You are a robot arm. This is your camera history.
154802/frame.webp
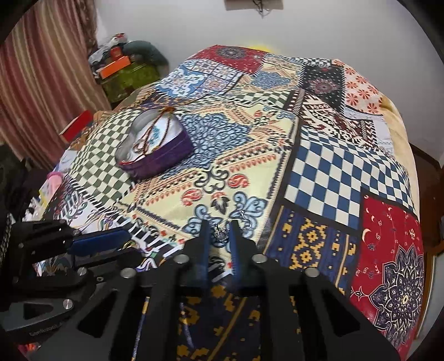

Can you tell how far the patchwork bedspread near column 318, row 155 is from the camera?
14.9 centimeters

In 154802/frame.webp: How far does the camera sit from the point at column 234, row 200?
13.2 centimeters

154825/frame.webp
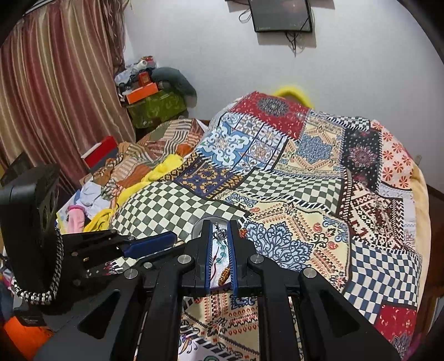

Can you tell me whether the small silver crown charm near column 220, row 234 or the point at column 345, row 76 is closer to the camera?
the small silver crown charm near column 220, row 234

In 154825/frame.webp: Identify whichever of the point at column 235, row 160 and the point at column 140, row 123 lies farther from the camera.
the point at column 140, row 123

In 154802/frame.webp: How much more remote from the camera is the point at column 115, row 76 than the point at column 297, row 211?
97.1 centimeters

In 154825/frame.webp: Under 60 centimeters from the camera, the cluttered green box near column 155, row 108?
nope

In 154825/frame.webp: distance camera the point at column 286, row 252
20.4 centimeters

